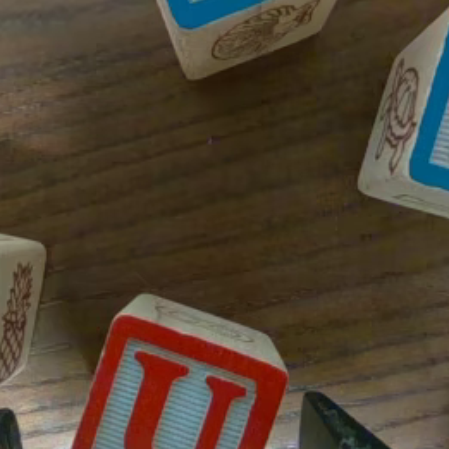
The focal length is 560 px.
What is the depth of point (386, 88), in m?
0.114
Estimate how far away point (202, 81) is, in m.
0.120
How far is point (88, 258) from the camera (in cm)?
12.4
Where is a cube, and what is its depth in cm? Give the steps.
Position in the image: (188, 389)
Opposite edges: (93, 380), (265, 442)
Span in pixels = √((265 - 93)² + (442 - 380)²) = 183 px
Actual span ≈ 2.9 cm
Distance from the camera = focal length × actual span / span in pixels = 560 × 2.9 / 183 = 8.9 cm
